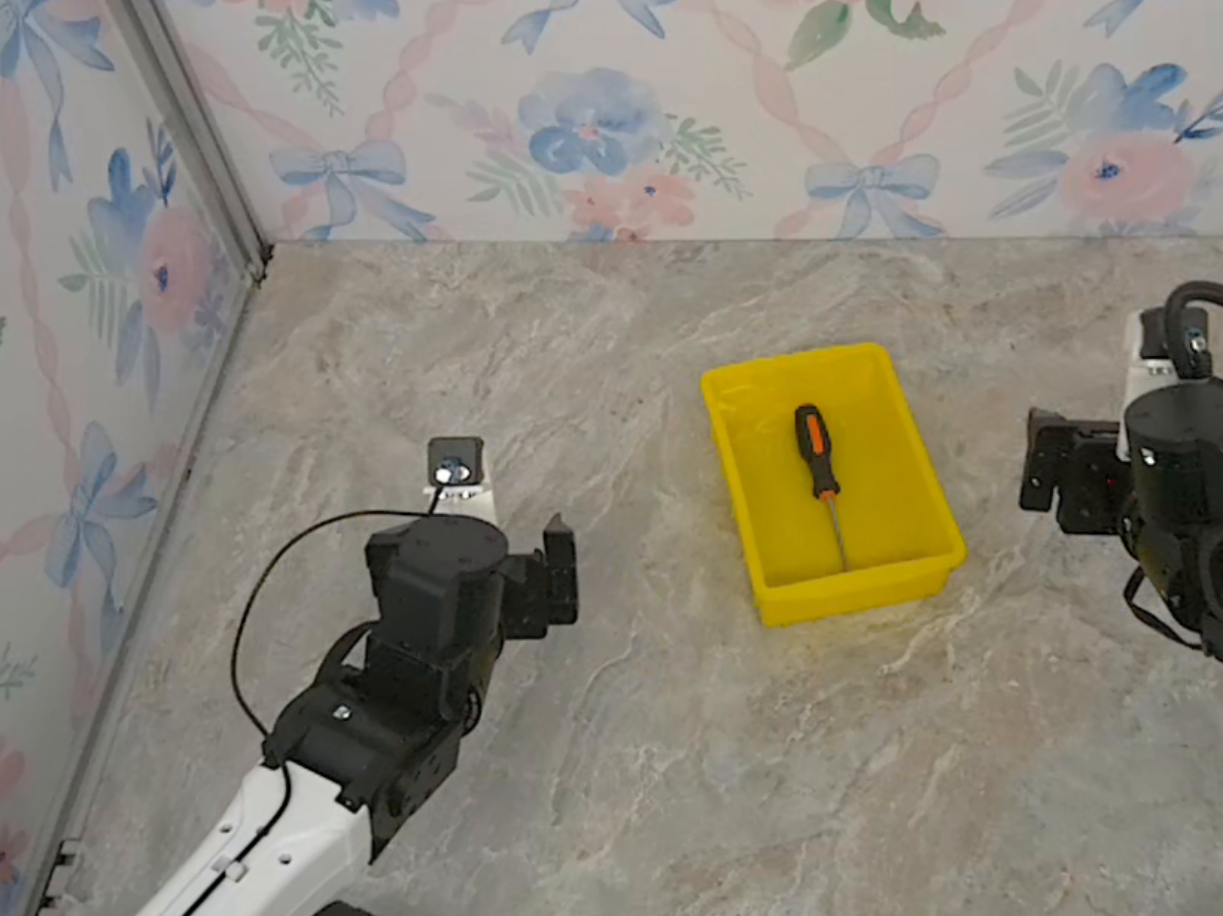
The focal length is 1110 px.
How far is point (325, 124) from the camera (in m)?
1.134
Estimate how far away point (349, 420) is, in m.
1.086
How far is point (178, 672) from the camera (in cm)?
92.7
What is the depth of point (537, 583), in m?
0.734
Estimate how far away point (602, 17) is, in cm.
104.3
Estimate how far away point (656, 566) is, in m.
0.985
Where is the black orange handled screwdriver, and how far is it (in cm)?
(812, 432), 103.8 cm
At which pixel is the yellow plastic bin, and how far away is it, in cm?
(901, 538), 99.9 cm
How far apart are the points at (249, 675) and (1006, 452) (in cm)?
70.0
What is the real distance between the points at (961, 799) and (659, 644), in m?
0.270
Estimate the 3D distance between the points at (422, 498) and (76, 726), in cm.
33.8
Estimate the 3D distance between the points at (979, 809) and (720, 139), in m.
0.677
